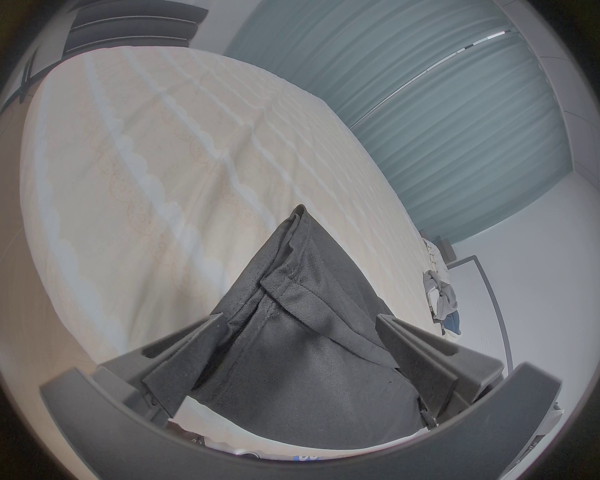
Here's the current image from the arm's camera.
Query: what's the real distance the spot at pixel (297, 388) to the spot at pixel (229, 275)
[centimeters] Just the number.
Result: 10.1
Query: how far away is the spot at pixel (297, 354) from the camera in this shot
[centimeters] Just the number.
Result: 11.4
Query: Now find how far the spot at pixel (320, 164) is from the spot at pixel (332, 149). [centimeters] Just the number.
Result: 16.3
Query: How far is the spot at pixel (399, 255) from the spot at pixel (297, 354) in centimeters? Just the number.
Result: 44.4
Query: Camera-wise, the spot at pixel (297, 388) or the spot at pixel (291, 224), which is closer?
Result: spot at pixel (297, 388)
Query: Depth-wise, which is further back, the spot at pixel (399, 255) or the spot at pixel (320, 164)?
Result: spot at pixel (399, 255)
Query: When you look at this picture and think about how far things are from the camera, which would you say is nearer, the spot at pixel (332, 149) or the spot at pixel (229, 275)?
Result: spot at pixel (229, 275)
